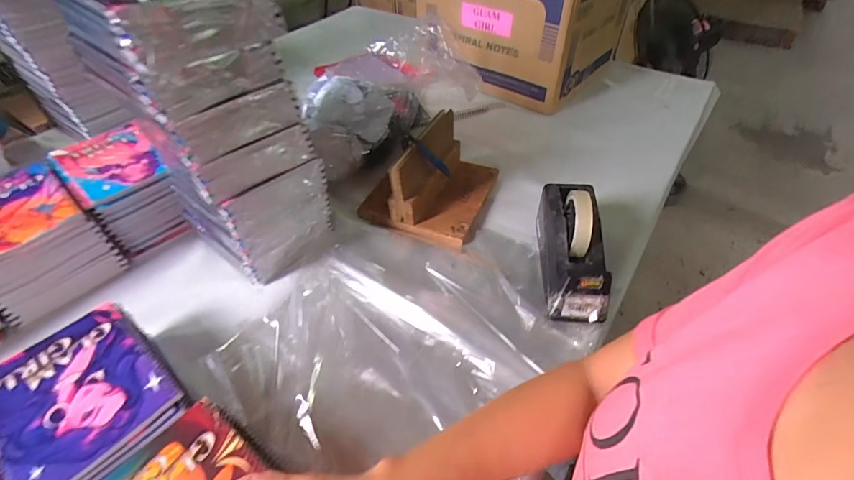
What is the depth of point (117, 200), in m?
0.648
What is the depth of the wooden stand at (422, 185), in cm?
72.5
